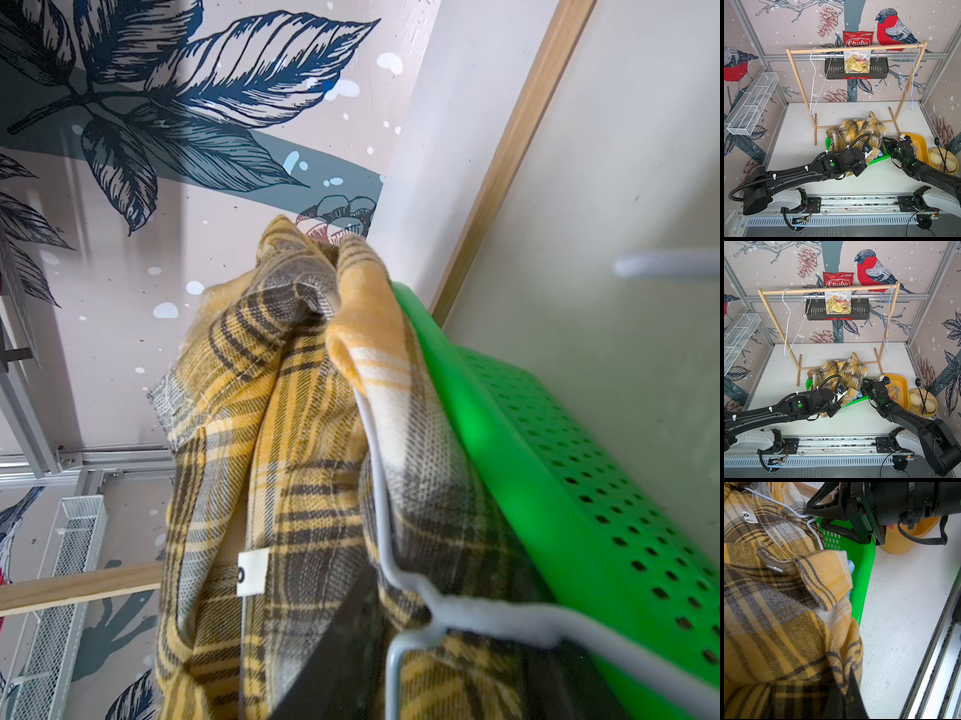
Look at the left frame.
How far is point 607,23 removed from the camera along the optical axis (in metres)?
0.175

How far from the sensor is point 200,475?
19.6 cm

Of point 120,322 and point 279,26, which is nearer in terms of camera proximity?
point 279,26

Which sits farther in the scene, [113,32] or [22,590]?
[22,590]

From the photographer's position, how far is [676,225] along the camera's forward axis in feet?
0.453

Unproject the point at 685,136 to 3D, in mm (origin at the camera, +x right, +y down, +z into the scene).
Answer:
(128, -83, 136)

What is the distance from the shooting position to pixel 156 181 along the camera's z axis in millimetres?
532

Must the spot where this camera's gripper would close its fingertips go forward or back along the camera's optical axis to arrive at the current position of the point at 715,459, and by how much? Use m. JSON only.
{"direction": "forward", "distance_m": 0.028}

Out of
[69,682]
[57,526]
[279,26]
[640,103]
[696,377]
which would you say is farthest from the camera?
[57,526]

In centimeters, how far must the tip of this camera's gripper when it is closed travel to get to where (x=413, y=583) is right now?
1.6

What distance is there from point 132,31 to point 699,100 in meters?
0.488

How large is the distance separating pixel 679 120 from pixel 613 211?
0.040m

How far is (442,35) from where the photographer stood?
355mm

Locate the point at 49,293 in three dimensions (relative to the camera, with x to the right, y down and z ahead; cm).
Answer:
(-39.4, -8.1, 62.9)

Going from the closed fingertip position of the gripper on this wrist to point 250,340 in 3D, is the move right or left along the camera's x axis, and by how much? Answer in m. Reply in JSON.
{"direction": "left", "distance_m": 0.062}

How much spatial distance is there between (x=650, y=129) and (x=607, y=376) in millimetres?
102

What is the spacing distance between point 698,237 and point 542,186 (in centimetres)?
10.1

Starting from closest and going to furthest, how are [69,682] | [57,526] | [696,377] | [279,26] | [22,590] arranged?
[696,377] → [279,26] → [22,590] → [69,682] → [57,526]

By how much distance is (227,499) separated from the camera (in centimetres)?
18.7

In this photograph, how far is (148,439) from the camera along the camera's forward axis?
87.9 centimetres

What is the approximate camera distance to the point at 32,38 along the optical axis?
0.431m

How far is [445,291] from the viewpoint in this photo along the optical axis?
0.982ft

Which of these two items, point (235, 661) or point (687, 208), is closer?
point (687, 208)

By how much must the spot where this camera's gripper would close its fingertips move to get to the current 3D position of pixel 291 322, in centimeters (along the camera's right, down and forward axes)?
(-4.6, -6.3, 7.2)

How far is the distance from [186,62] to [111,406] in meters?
0.555

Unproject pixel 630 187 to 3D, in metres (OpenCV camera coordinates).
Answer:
(0.121, -0.073, 0.159)

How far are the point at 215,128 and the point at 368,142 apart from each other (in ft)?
0.551
